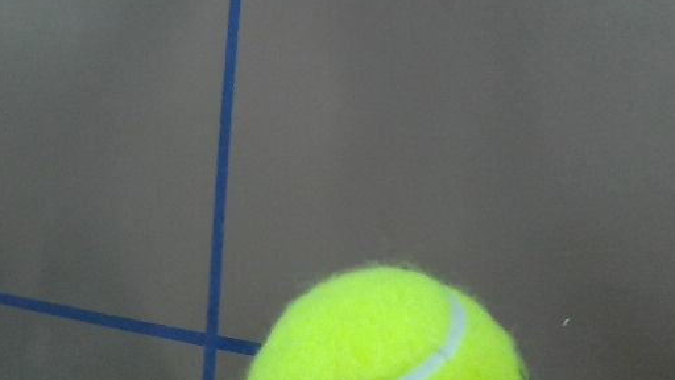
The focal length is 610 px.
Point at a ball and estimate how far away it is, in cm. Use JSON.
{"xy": [384, 347], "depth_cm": 12.1}
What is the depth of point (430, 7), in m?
0.43
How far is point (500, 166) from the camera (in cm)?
40.6
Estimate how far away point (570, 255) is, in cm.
38.6
